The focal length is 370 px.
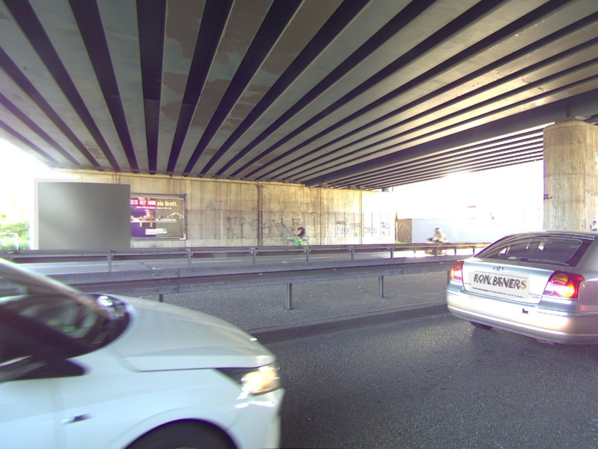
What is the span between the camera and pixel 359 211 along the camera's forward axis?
32.5 metres

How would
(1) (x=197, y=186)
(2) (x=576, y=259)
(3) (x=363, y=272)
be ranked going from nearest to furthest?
(2) (x=576, y=259), (3) (x=363, y=272), (1) (x=197, y=186)

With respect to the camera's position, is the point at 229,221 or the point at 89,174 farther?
the point at 229,221

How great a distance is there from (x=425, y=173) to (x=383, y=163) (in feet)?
23.1

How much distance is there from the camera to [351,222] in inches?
1260

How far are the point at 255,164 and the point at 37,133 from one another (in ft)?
36.0

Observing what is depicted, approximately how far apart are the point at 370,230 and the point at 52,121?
24958 mm

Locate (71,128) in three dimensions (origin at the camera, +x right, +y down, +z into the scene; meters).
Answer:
(-8.90, -3.59, 14.52)

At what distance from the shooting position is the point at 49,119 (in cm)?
1320

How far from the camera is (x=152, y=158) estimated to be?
2448 cm

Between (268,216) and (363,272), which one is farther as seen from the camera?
(268,216)

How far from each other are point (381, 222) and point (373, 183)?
14.5ft

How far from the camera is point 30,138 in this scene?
16.0 m

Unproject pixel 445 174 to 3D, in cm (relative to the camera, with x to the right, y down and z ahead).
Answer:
(1102, -363, 2763)

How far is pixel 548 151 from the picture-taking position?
1239cm

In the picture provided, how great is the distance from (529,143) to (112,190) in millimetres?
22665

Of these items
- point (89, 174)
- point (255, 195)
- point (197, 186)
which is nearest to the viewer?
point (89, 174)

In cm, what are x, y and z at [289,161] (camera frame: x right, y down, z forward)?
(-54, -363, 2224)

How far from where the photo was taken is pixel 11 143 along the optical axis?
16954mm

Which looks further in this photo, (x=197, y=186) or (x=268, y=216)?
(x=268, y=216)

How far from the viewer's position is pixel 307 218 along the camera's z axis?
29.8 metres

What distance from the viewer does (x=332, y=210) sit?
30.9 metres

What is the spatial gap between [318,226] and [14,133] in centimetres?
2025
